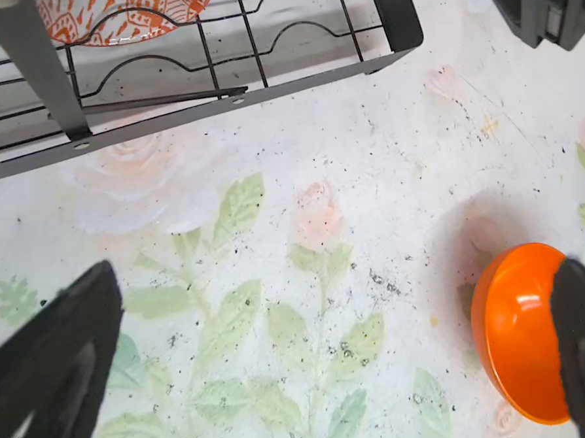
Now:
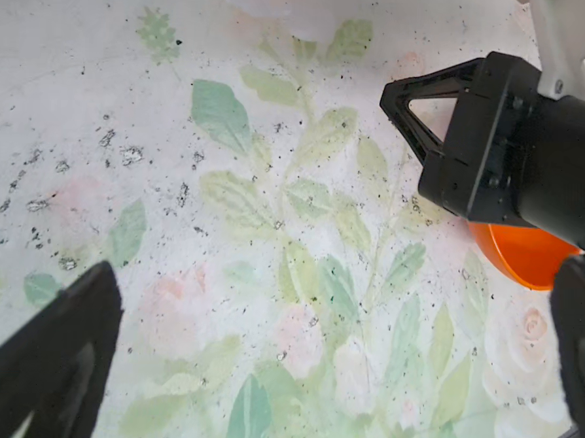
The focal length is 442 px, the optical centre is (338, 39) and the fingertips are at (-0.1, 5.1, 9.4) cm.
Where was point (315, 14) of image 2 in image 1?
[193, 197]
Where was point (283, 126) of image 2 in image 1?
[177, 337]
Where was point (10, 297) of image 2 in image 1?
out of view
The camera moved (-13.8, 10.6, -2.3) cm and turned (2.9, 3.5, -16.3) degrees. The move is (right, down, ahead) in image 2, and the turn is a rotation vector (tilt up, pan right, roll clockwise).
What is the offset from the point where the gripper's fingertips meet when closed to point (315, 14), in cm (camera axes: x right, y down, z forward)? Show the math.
In image 1: (193, 197)
Lens distortion: small
Corrected for the turn = (193, 197) rotated by (-2.9, -3.5, 16.3) degrees = (116, 173)
Parallax in x = 116 − 315 = -199 px
Pixels from centre = 116 − 338 = -222 px
Depth = (focal length × move right − pixels from centre × move ahead) / parallax = (442 × (-13.8) − (-222) × (-2.3)) / (-199) = (-6099.6 − 510.6) / (-199) = -6610.2 / (-199) = 33.2 cm
Right of the camera ≈ -1.7 cm
Down from the camera ≈ -1.7 cm
Offset = (right, down, depth) − fingertips = (-1.7, -1.7, 33.2) − (-0.1, 5.1, 9.4) = (-1.6, -6.8, 23.8) cm
Between the fingers? no
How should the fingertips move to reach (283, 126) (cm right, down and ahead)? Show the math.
In image 1: (177, 337)
Lens distortion: small
Corrected for the turn = (177, 337) rotated by (-2.9, -3.5, 16.3) degrees = (53, 315)
Parallax in x = 53 − 283 = -230 px
Pixels from centre = 53 − 338 = -285 px
Depth = (focal length × move right − pixels from centre × move ahead) / parallax = (442 × (-13.8) − (-285) × (-2.3)) / (-230) = (-6099.6 − 655.5) / (-230) = -6755.1 / (-230) = 29.4 cm
Right of the camera ≈ -3.7 cm
Down from the camera ≈ 5.5 cm
Offset = (right, down, depth) − fingertips = (-3.7, 5.5, 29.4) − (-0.1, 5.1, 9.4) = (-3.6, 0.4, 20.0) cm
Between the fingers? no
